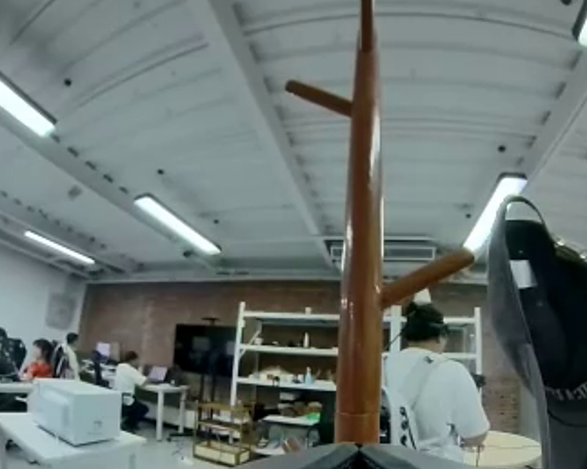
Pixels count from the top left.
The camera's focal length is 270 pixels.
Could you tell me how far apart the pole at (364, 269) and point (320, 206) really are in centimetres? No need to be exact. About 277 cm.
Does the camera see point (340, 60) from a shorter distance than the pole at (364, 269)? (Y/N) N.
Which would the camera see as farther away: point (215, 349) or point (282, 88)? Point (215, 349).
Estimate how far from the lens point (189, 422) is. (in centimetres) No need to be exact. About 346 cm.
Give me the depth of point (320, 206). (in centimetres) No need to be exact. About 293 cm.
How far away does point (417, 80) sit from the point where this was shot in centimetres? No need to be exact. About 152 cm.
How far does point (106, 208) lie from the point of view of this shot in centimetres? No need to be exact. About 326 cm.
